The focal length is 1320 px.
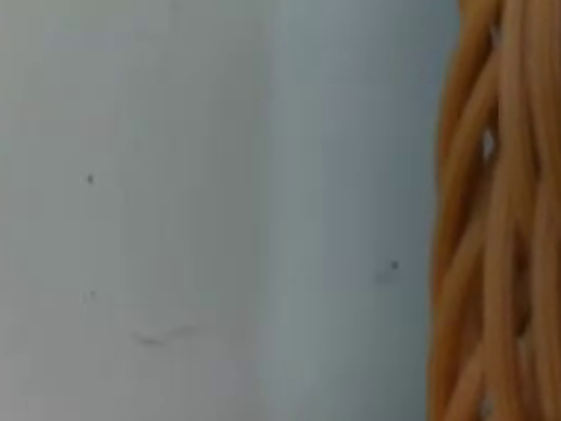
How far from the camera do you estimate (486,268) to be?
136 millimetres

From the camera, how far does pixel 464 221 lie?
0.466ft

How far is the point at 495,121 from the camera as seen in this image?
136 millimetres

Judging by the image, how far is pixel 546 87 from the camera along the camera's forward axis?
12.6cm

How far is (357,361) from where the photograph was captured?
255 millimetres

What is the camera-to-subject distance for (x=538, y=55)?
12.6 centimetres

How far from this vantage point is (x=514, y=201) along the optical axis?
13.2 cm

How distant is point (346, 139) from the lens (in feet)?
0.803
